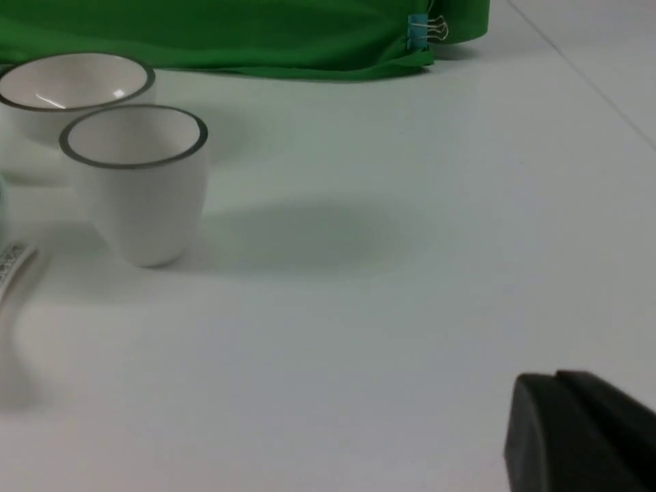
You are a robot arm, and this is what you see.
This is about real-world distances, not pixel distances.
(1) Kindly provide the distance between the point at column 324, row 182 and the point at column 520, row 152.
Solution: The distance from the point at column 324, row 182 to the point at column 520, row 152 is 0.168 meters.
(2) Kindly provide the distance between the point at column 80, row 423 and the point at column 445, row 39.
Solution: The distance from the point at column 80, row 423 to the point at column 445, row 39 is 0.524 meters.
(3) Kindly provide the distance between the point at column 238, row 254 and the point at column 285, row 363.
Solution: The distance from the point at column 238, row 254 to the point at column 285, row 363 is 0.096 meters.
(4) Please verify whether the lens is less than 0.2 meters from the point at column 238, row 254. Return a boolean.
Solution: False
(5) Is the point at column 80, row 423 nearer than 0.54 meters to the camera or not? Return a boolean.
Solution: True
